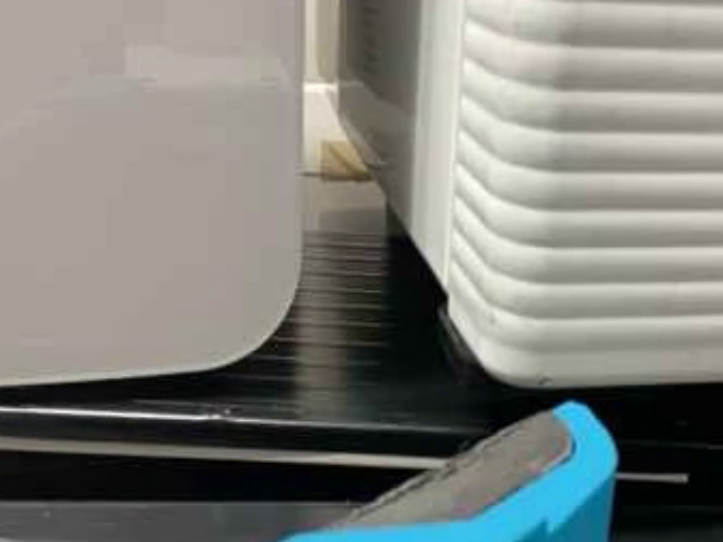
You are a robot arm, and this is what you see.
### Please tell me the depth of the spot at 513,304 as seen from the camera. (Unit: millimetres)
Approximately 242 millimetres.

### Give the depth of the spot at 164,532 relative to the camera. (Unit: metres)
The spot at 164,532 sits about 0.259 metres away.

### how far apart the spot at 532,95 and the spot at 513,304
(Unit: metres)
Straight line: 0.053 metres.

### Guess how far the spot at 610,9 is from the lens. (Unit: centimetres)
That's 21.3 centimetres.

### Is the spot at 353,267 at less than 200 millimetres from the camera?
no

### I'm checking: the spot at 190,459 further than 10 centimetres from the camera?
yes

